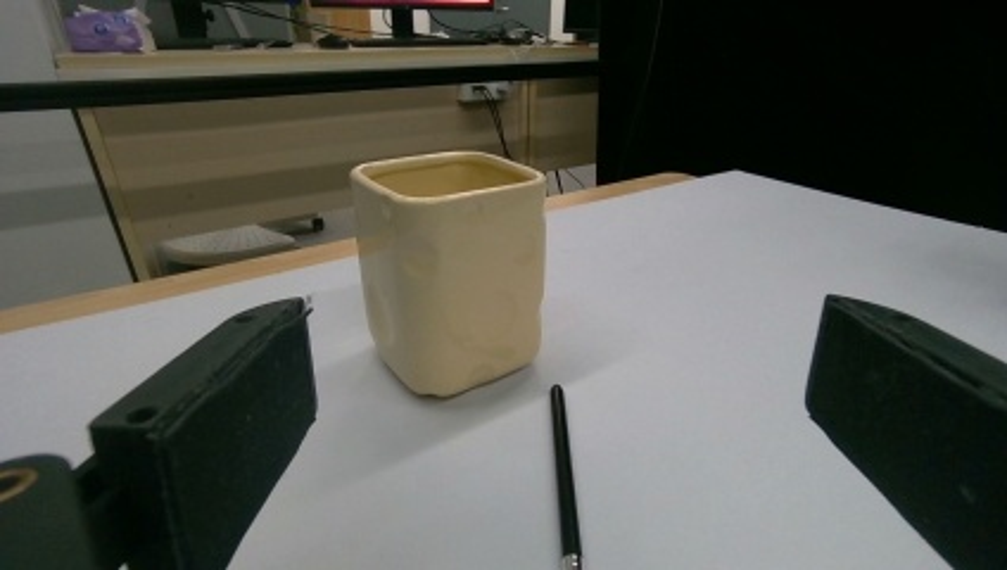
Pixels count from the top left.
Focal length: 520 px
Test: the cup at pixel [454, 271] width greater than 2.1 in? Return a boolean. true
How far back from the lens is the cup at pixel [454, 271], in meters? Maybe 0.240 m.
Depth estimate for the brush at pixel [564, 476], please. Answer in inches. The depth is 8.6 in.
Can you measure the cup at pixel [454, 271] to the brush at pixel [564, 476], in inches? I'd say 4.0 in.
